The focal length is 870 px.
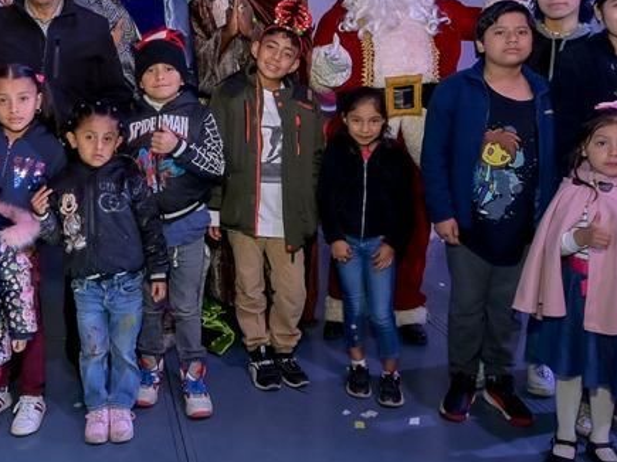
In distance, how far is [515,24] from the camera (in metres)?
3.27

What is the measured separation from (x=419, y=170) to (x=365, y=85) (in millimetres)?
485

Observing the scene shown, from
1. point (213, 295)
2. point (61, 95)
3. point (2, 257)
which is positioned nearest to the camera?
point (2, 257)

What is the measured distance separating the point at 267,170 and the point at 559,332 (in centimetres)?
130

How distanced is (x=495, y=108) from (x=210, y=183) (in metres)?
1.17

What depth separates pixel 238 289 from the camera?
3.84 m

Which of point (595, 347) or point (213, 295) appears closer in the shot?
point (595, 347)

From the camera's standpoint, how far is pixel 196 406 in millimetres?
3558

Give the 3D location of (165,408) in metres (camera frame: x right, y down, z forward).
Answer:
(-0.60, 0.73, 3.63)

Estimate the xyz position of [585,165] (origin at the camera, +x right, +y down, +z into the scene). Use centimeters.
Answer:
(98, -24, 321)

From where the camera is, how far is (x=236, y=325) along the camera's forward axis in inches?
172

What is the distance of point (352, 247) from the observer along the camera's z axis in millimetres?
3688

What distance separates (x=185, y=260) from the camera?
11.7ft

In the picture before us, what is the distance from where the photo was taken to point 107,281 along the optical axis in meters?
3.29

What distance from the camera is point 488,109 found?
3368mm

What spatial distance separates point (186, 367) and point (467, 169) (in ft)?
4.59

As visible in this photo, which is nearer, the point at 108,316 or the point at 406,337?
the point at 108,316

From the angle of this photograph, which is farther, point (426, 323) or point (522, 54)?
point (426, 323)

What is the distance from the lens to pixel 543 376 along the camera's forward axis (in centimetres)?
396

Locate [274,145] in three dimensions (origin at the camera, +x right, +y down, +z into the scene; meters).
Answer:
(-0.15, -0.37, 3.67)

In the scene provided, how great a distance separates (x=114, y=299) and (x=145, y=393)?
52cm

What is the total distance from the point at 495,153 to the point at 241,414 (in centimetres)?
146

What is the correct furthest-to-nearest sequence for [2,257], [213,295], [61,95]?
[213,295] → [61,95] → [2,257]
